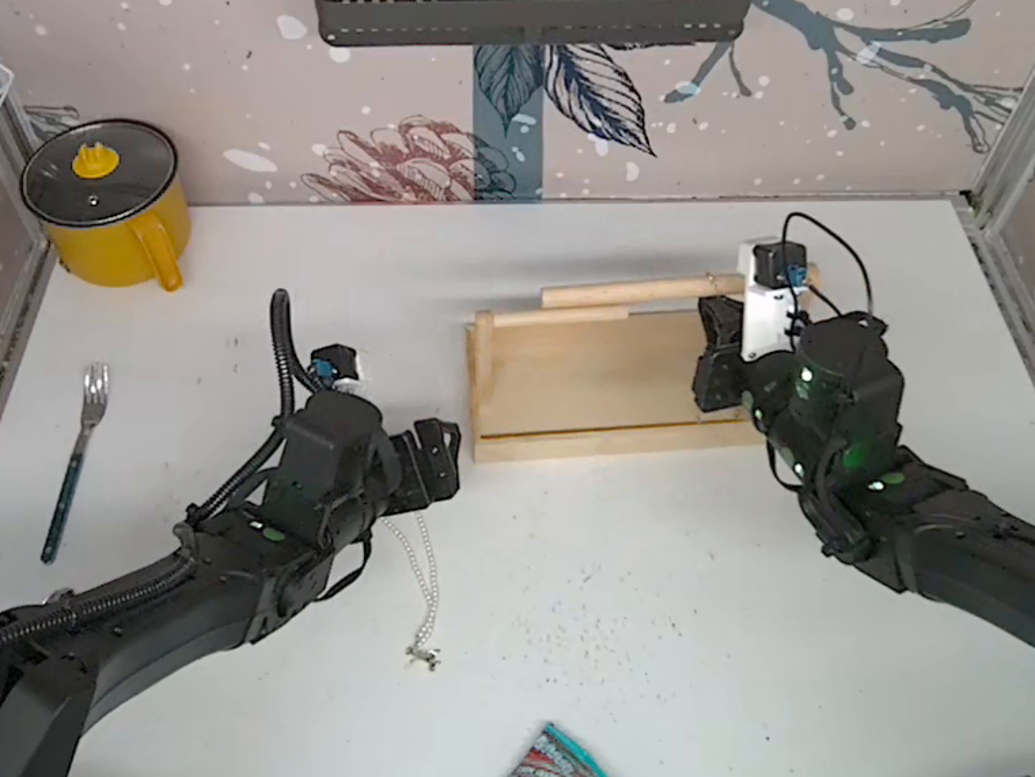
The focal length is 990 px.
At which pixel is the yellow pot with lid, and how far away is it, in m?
(112, 200), 1.083 m
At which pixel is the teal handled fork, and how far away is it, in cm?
(95, 376), 105.5 cm
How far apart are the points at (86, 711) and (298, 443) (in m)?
0.254
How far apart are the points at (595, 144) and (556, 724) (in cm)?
67.4
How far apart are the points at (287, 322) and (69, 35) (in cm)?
54.0
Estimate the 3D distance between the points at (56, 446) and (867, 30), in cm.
98.3
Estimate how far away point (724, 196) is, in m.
1.262
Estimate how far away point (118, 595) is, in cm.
53.9
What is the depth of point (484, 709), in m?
0.851
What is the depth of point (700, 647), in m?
0.885
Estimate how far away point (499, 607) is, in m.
0.907
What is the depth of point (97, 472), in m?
0.999
